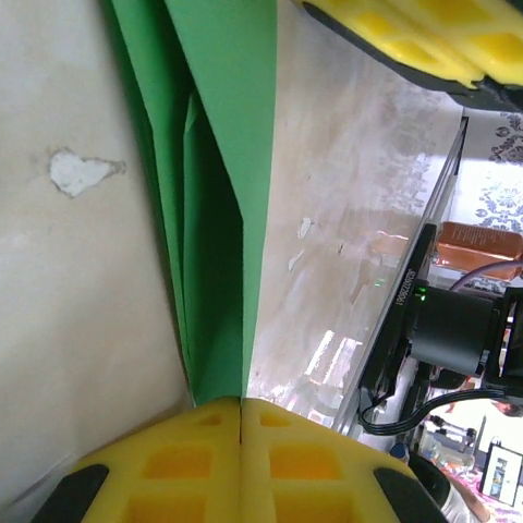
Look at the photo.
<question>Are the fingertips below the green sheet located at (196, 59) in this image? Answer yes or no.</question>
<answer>Yes</answer>
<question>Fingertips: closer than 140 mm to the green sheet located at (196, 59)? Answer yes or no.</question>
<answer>Yes</answer>
